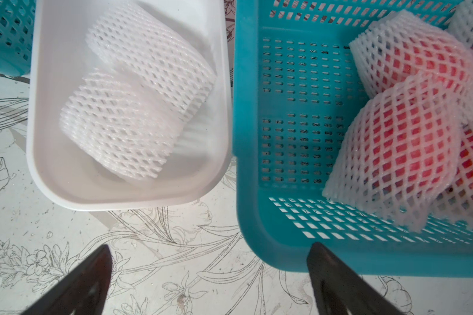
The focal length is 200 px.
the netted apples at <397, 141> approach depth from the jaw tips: 3 inches.
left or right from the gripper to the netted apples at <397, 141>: Right.
